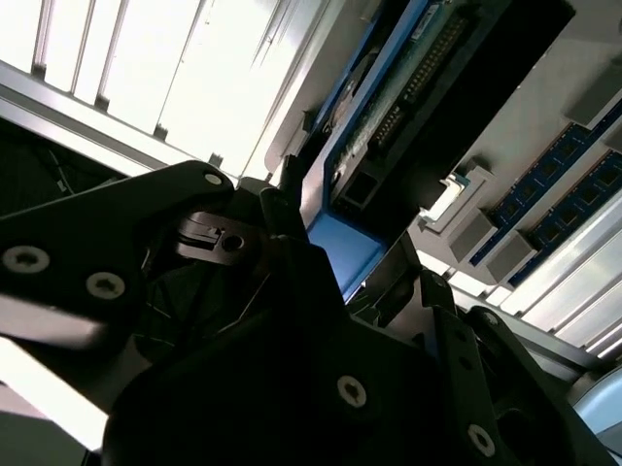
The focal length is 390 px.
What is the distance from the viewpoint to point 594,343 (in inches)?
13.40

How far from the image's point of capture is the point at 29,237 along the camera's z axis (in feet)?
0.214

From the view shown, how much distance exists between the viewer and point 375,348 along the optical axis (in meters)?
0.082

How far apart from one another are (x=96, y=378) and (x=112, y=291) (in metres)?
0.014

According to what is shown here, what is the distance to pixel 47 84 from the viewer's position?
0.788 feet

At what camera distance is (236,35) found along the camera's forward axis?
225 millimetres

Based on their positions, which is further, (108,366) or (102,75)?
(102,75)

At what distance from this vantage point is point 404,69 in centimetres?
10.1

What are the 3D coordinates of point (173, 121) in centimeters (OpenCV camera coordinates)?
(-9.0, -7.2, 25.1)

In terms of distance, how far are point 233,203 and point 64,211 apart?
0.046 metres

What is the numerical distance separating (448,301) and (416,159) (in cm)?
4.5

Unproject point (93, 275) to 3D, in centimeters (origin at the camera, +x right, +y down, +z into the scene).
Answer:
(-3.6, 0.7, 6.4)

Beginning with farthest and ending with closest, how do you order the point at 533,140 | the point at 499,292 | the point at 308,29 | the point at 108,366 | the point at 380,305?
the point at 499,292
the point at 533,140
the point at 308,29
the point at 380,305
the point at 108,366

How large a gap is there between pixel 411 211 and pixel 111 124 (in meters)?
0.227

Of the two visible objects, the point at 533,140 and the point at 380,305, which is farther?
the point at 533,140

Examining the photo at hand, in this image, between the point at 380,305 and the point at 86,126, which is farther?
the point at 86,126

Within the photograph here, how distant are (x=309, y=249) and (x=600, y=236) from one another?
291 mm

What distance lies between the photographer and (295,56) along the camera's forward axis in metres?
0.230

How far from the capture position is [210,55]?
9.07 inches

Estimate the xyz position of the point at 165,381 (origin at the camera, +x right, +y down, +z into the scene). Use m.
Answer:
(-0.023, 0.024, 0.060)

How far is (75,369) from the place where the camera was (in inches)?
2.40

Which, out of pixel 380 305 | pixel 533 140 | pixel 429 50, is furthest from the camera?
pixel 533 140

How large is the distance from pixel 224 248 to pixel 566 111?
9.36 inches
